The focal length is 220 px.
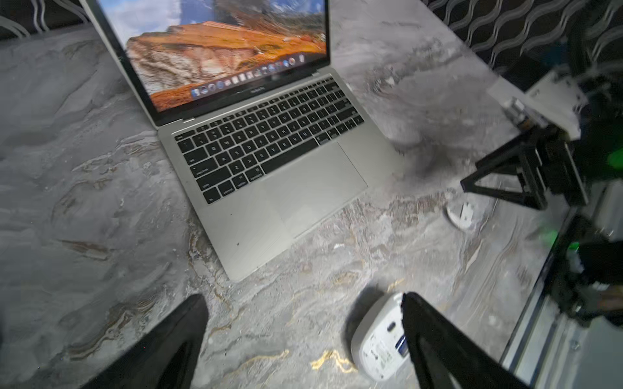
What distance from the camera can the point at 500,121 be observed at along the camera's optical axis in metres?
0.483

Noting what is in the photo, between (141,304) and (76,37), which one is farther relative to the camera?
(76,37)

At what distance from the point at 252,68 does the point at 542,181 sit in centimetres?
37.7

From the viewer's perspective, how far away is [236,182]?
0.285 m

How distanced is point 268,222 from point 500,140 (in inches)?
20.08

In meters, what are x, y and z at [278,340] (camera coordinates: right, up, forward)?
(-0.031, -0.163, 0.242)

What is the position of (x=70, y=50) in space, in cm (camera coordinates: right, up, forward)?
(-32.8, 17.4, 30.1)

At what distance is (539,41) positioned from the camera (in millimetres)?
492

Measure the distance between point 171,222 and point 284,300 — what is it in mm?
158

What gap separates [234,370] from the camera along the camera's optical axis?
0.736 feet

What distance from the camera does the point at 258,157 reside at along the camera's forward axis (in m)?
0.304

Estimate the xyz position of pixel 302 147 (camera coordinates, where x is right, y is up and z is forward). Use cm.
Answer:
(-0.6, 5.2, 32.5)

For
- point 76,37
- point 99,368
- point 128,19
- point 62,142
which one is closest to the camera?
point 99,368

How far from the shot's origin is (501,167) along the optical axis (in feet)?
0.917

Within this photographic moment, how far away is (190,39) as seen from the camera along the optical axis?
0.263 m

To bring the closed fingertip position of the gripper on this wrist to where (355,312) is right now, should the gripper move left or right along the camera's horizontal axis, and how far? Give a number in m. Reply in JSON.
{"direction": "right", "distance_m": 0.061}

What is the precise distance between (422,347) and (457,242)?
0.325m

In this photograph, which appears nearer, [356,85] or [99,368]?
[99,368]

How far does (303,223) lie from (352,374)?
0.169 m

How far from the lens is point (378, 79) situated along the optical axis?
16.96 inches

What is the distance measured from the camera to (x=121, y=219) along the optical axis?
0.246m

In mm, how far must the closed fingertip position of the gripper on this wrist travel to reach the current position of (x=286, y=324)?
185

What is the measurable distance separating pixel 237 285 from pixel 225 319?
3.3 centimetres

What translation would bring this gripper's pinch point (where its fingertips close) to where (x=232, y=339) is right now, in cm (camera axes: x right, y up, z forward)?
(-8.0, -10.5, 13.7)

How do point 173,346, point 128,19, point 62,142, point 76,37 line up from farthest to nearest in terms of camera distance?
point 76,37
point 62,142
point 128,19
point 173,346

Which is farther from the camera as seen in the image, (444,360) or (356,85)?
(356,85)

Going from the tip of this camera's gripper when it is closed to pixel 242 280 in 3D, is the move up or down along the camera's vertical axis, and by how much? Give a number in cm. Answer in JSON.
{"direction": "down", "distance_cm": 5.5}
